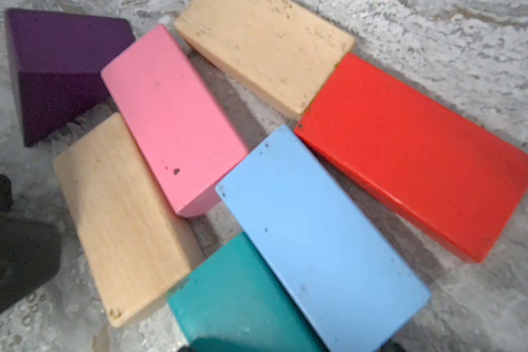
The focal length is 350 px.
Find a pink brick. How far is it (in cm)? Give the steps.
Location: (189, 142)
Opposite edges: (139, 147), (214, 97)
Size in pixels = √((214 − 139)² + (147 − 97)²) = 90 px
Actual size ≈ 2.8 cm
Distance = focal length × actual size / size in pixels = 350 × 2.8 / 90 = 10.9 cm
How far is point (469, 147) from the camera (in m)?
0.091
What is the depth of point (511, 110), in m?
0.105
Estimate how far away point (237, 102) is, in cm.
12.4
